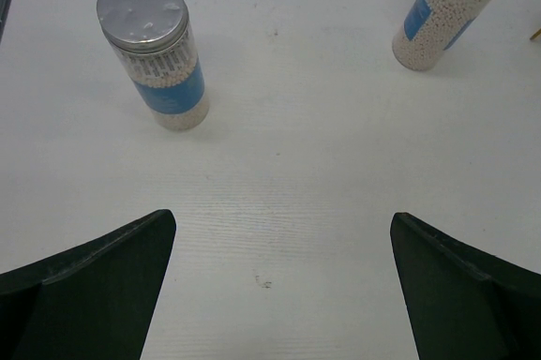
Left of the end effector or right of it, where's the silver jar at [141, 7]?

left

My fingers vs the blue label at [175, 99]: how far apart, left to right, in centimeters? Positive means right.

-9.8

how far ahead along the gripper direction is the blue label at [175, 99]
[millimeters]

165

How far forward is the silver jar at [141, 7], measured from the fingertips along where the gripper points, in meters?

0.155

